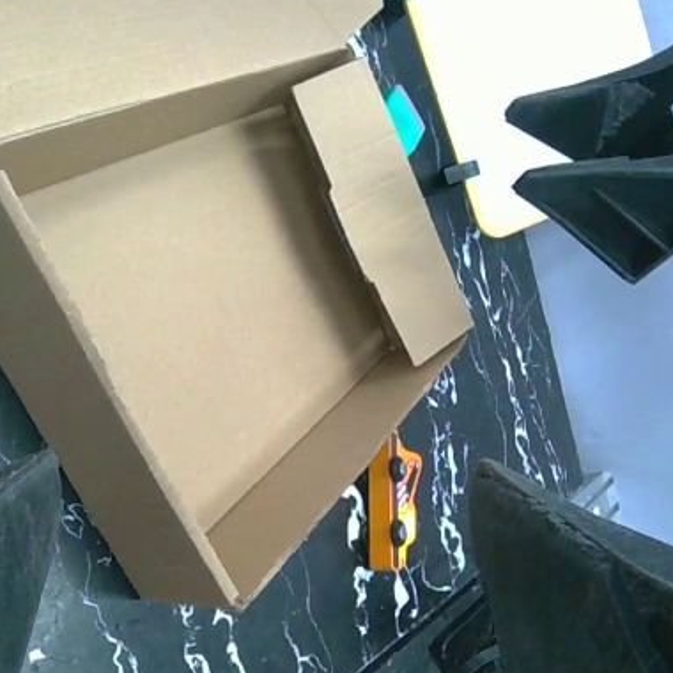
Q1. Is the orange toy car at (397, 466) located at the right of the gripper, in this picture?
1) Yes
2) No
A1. 1) Yes

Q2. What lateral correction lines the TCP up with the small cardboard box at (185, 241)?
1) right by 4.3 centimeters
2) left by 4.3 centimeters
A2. 2) left by 4.3 centimeters

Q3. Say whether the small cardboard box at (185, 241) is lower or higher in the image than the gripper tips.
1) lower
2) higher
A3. 2) higher

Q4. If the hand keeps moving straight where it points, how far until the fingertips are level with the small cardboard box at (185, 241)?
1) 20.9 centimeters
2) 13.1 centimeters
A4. 1) 20.9 centimeters

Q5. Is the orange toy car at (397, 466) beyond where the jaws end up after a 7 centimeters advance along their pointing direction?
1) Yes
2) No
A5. 1) Yes

